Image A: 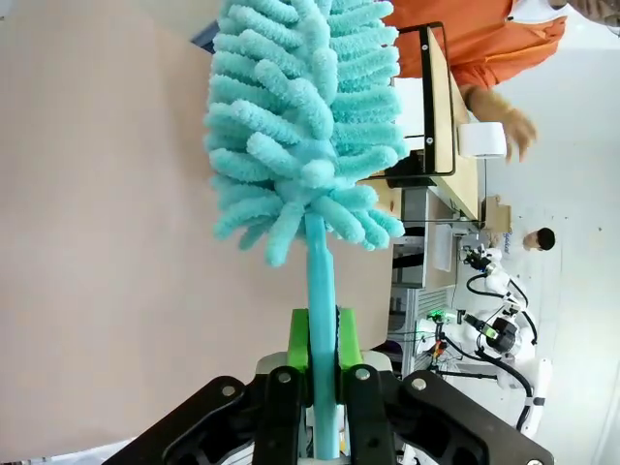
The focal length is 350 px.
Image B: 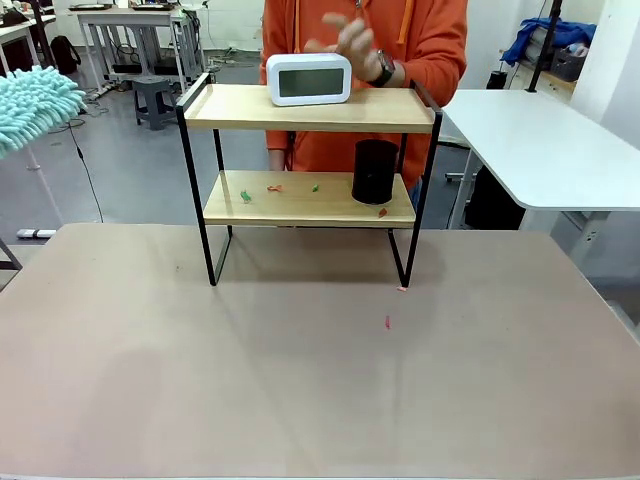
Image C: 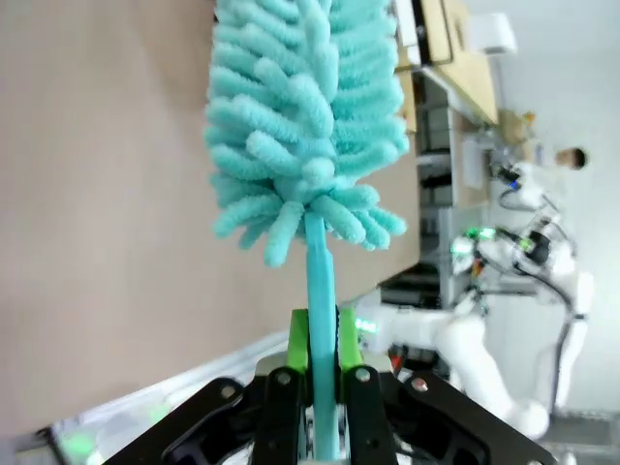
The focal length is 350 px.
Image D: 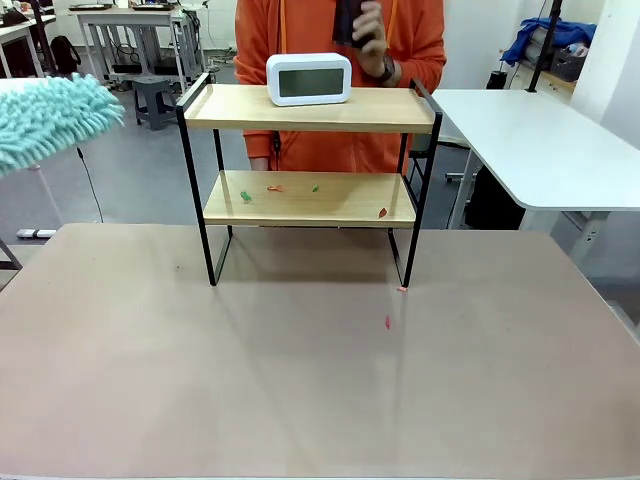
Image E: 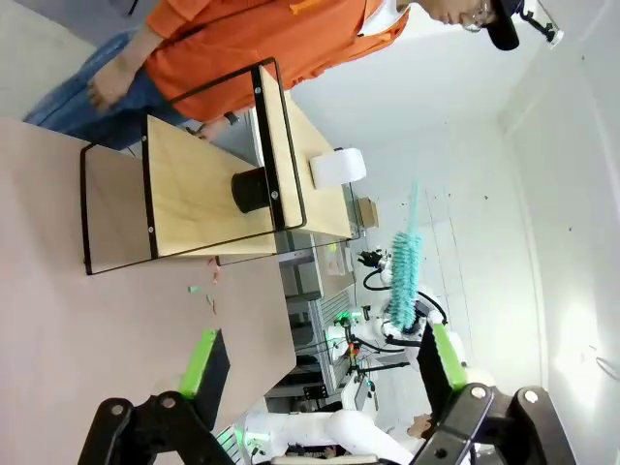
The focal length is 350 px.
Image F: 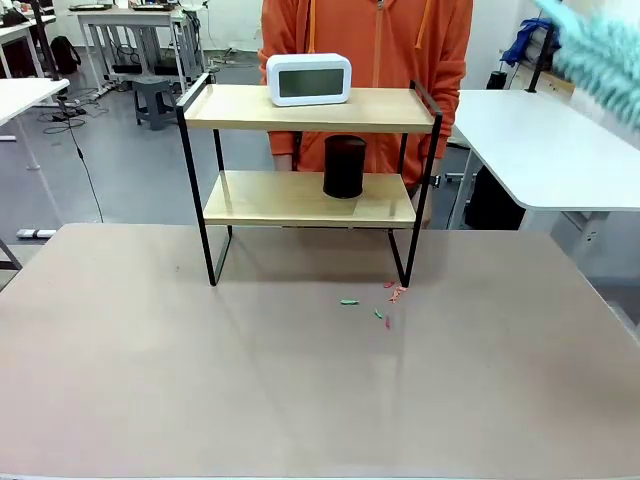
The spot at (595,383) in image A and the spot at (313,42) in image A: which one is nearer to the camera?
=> The spot at (313,42) in image A
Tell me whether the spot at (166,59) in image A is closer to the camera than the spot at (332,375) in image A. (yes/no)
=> No
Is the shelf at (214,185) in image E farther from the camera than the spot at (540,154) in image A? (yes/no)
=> No
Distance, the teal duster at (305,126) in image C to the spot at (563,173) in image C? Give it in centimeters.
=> 363.2 centimeters
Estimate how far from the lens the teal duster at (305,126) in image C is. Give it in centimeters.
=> 11.2 centimeters
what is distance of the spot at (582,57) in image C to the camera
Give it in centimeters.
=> 228.0 centimeters
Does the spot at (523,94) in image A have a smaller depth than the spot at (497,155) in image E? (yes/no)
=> Yes
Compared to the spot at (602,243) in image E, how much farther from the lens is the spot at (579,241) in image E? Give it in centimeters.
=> 32.9 centimeters
